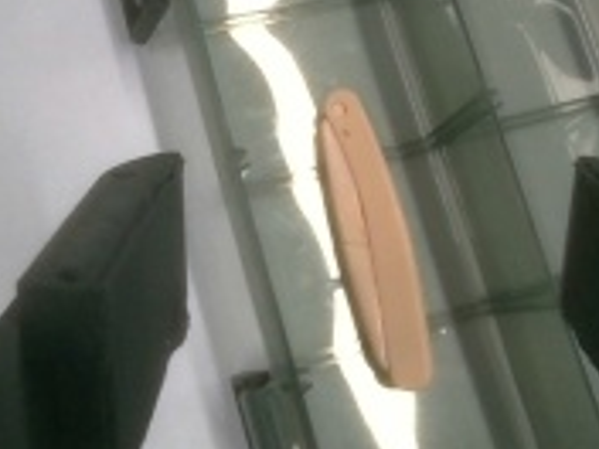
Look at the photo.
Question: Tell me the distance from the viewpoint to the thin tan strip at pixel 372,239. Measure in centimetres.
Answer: It's about 19.4 centimetres away.

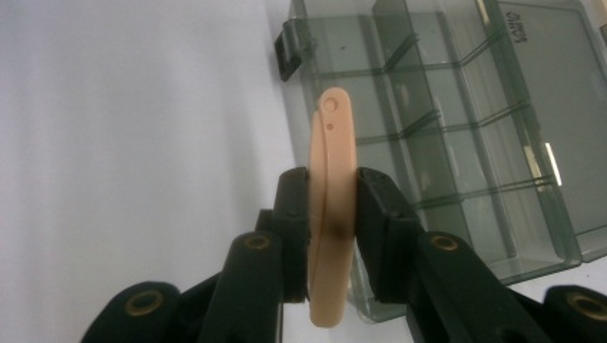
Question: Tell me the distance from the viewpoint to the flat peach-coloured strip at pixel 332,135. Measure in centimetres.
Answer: It's about 8.2 centimetres away.

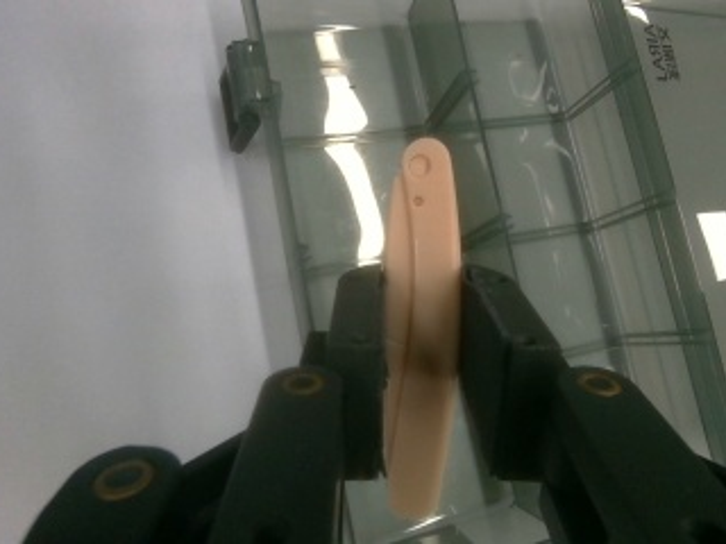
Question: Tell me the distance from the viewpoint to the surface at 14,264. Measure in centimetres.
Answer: It's about 15.9 centimetres away.

